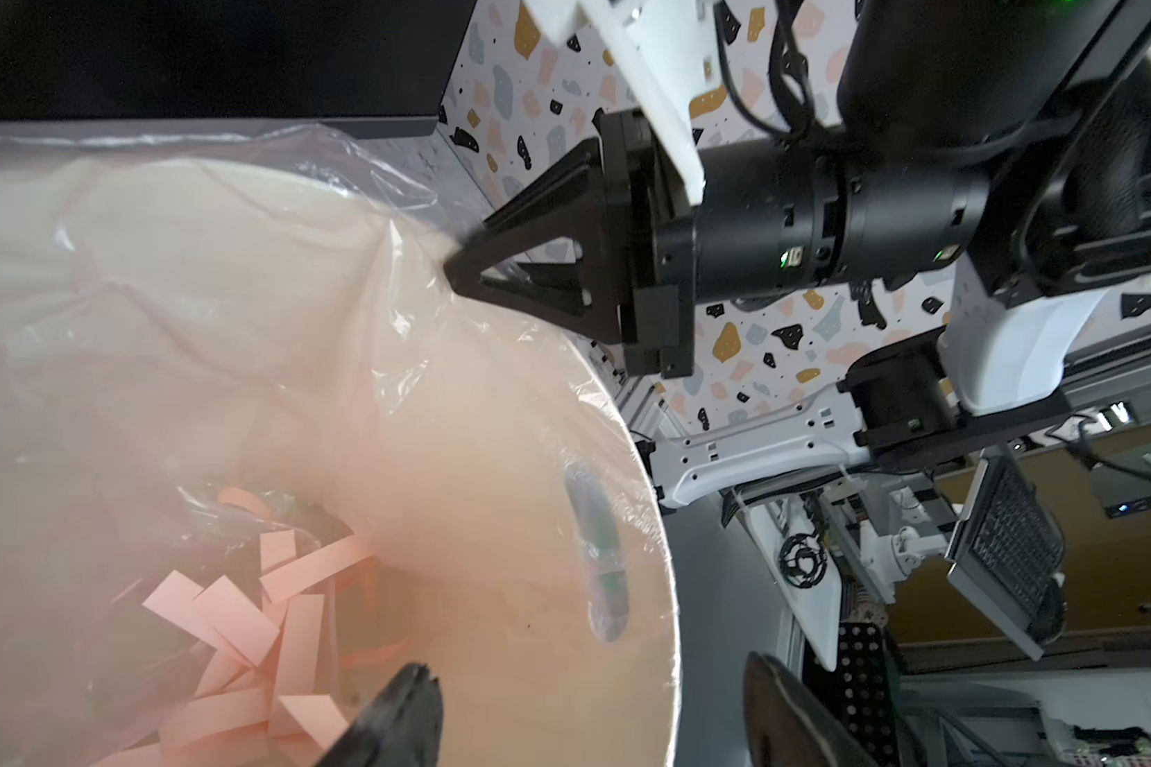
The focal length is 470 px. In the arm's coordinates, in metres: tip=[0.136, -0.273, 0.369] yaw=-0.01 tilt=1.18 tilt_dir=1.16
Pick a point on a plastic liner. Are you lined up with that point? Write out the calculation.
Plastic liner: pixel (382, 200)
Where the gripper would land if lowered vertically: (266, 712)
Offset right in the picture ≈ -0.057 m, after correcting for the viewing angle (in raw pixels, the point is right of the landing spot)
Offset up in the picture ≈ 0.141 m
Picture right, in the arm's axes = (cos(yaw), sin(yaw)) = (cos(-0.01), sin(-0.01)) = (1.000, -0.010)
Picture up, in the arm's axes = (-sin(yaw), cos(yaw)) = (0.010, 1.000)
Move = offset right · picture right + offset up · picture up = -0.057 · (1.000, -0.010) + 0.141 · (0.010, 1.000) = (-0.056, 0.142) m
Target = tip + move = (0.136, -0.273) + (-0.056, 0.142) = (0.080, -0.131) m
Length of the move = √((-0.056)² + 0.142²) = 0.153 m
Lined up (within 0.02 m)? 0.153 ≥ 0.02, so no
